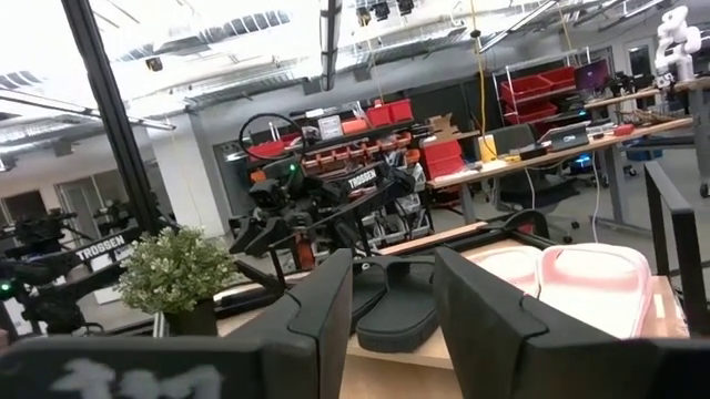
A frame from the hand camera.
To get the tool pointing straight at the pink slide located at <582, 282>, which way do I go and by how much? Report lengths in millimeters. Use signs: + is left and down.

-232, +160

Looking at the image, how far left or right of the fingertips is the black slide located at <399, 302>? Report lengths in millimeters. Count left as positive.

-44

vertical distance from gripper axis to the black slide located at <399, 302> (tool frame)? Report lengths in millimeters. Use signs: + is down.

+230

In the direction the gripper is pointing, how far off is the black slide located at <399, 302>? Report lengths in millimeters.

294

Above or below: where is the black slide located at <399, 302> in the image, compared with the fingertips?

Below.

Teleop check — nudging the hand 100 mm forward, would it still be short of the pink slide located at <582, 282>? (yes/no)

Yes.

